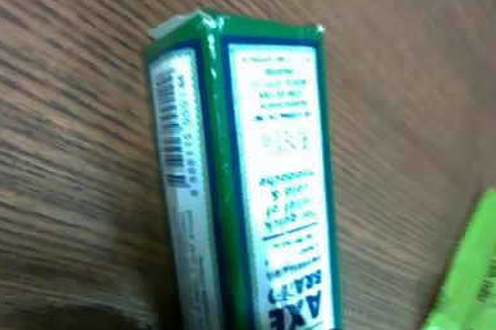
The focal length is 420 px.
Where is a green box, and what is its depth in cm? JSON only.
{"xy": [235, 67], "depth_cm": 7.9}
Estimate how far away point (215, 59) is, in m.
0.077
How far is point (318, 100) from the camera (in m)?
0.092
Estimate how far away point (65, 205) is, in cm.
8.5
